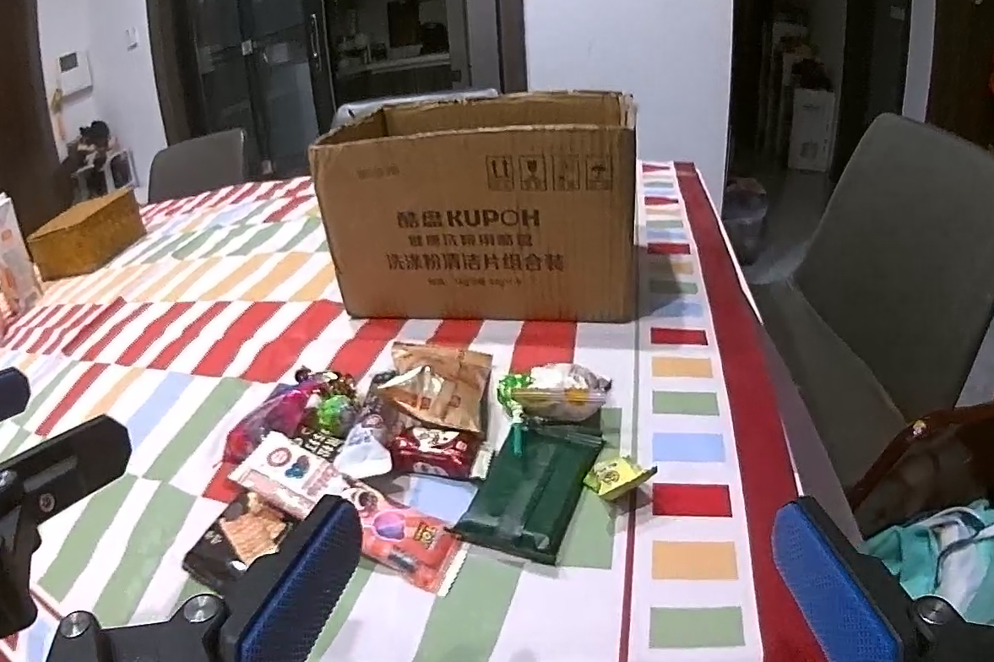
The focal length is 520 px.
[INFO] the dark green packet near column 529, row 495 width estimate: 0.049 metres.
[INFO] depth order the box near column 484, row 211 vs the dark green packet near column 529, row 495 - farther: The box.
